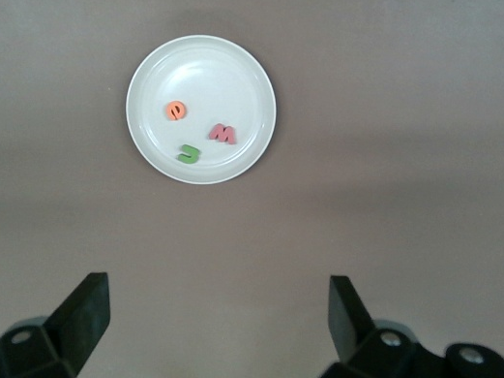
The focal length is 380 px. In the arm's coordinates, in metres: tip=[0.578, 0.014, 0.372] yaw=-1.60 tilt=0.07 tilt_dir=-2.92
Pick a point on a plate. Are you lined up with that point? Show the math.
Plate: at (207, 73)
Where the gripper would land: (232, 141)
Offset right in the image ≈ -0.031 m
Offset up in the image ≈ 0.094 m
Image right, in the arm's axes = (cos(yaw), sin(yaw)) = (cos(-1.60), sin(-1.60)) = (-0.029, -1.000)
Image up, in the arm's axes = (-sin(yaw), cos(yaw)) = (1.000, -0.029)
Move = offset right × image right + offset up × image up = -0.031 × (-0.029, -1.000) + 0.094 × (1.000, -0.029) = (0.095, 0.028) m
Goal = tip + move = (0.578, 0.014) + (0.095, 0.028) = (0.673, 0.042) m
Distance to move = √(0.095² + 0.028²) = 0.099 m
Lined up (within 0.02 m)? 0.099 ≥ 0.02, so no
